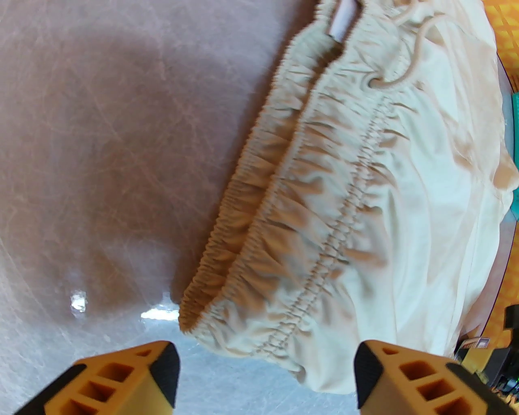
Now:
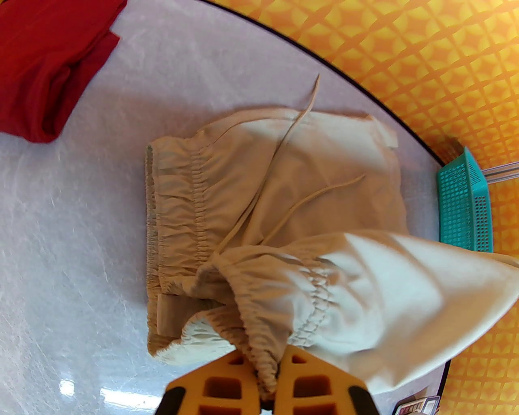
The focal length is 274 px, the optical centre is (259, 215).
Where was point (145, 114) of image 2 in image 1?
out of view
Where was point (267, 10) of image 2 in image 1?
out of view
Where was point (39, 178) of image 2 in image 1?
out of view
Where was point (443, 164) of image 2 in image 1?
[513, 92]
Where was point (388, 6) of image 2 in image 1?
out of view
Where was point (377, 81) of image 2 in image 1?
out of view
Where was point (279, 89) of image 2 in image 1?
out of view
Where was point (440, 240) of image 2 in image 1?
[514, 163]
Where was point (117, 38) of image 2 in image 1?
out of view
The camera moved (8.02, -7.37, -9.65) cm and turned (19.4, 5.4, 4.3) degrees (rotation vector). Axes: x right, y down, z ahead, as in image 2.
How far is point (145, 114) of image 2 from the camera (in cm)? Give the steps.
Same point in image 1: out of view, so can't triangulate
Depth ≈ 23.4 cm
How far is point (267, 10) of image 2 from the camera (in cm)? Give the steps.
Same point in image 1: out of view, so can't triangulate
Depth ≈ 31.6 cm
